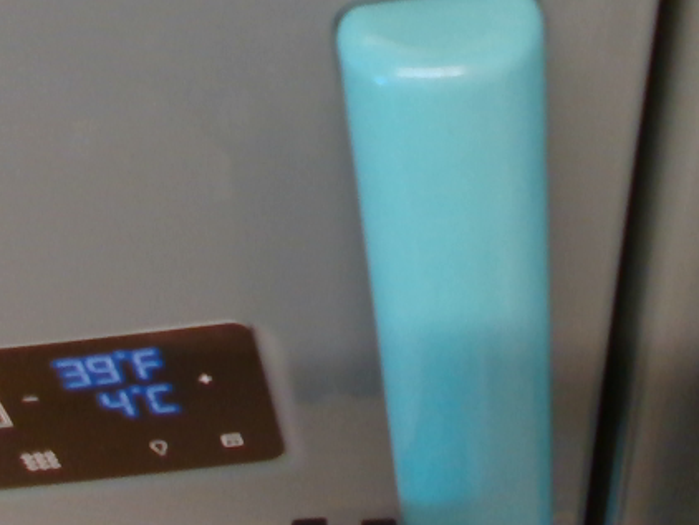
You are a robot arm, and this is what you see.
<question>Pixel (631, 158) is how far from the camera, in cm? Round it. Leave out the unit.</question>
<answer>14</answer>
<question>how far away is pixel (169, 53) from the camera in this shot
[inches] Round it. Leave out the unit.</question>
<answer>5</answer>
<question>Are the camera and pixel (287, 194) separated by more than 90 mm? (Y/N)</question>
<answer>Y</answer>
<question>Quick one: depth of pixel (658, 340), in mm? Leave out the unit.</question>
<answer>155</answer>
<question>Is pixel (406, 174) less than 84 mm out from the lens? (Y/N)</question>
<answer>N</answer>
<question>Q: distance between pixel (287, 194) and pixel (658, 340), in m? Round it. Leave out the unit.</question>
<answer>0.06</answer>
